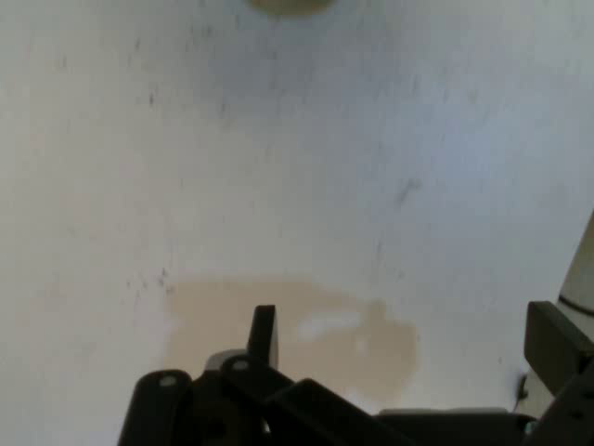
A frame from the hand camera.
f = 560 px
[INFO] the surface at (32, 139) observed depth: 39.4 centimeters
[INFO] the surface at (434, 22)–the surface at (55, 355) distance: 34.3 centimeters
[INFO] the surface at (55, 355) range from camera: 39.6 centimeters
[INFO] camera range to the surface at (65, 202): 39.3 centimeters
